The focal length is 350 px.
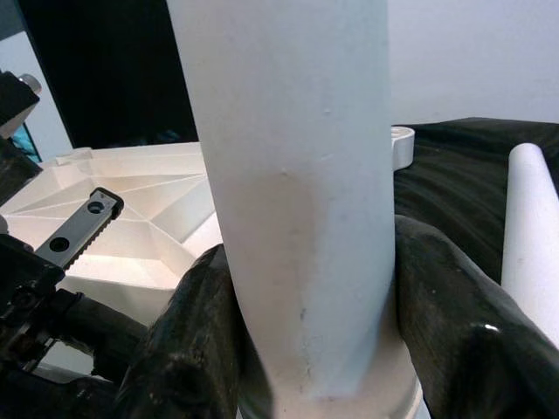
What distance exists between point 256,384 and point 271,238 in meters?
0.035

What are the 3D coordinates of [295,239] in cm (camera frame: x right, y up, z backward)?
(0.3, -0.6, -6.0)

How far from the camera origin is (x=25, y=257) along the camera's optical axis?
0.129 meters

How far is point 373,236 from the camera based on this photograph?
0.064 meters

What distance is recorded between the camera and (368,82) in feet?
0.189

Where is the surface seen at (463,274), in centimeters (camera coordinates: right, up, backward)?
(3.2, -1.2, -6.2)

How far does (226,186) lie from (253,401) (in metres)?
0.048

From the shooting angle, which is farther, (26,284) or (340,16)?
(26,284)

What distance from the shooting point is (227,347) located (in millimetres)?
64

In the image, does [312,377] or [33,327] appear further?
[33,327]

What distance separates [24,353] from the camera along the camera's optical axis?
12.8cm

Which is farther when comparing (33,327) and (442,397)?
(33,327)

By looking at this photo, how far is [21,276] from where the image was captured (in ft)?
0.416

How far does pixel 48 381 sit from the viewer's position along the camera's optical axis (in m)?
0.124

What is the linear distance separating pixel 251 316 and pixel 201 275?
0.51 inches

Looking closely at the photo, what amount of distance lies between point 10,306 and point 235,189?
0.371 feet

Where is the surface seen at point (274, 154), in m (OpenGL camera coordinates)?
(-0.001, 0.008, -0.058)

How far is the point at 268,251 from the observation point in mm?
63

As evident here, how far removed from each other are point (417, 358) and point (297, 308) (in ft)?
0.084

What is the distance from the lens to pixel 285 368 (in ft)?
0.230
